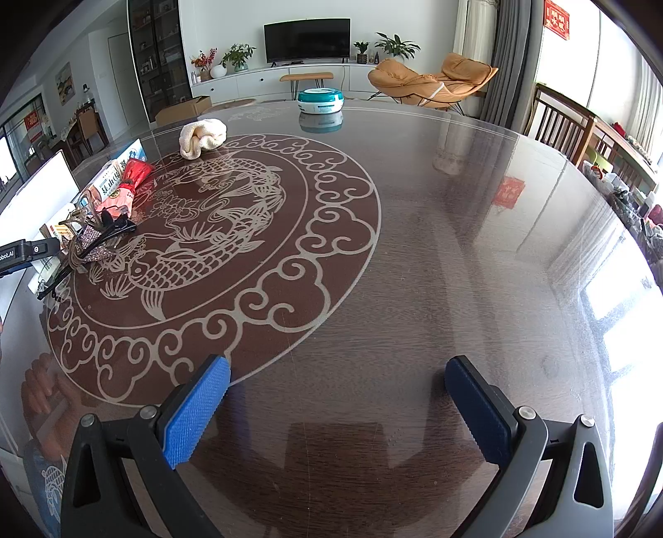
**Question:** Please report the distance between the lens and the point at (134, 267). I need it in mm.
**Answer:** 155 millimetres

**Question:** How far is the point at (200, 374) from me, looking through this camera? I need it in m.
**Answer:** 0.090 metres

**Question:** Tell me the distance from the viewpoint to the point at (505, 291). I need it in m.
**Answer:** 0.142 metres

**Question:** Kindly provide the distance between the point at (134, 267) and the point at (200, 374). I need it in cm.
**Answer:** 13.1 centimetres

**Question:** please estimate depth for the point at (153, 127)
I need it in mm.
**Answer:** 2269 millimetres

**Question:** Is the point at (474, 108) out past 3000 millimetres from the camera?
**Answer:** no

